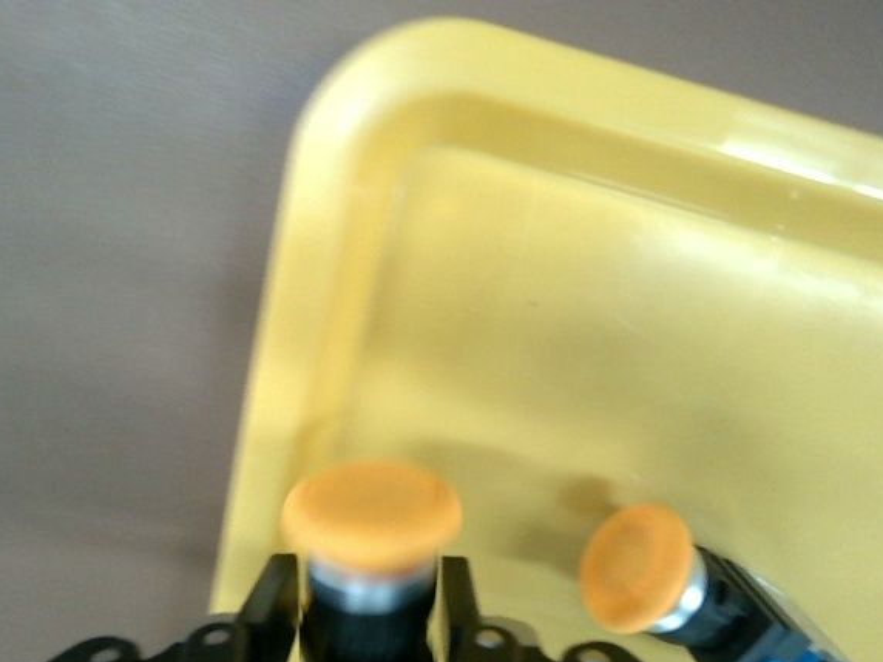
Does the yellow button at (x=372, y=510) stretch wider than 2.9 cm? Return JSON.
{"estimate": true}
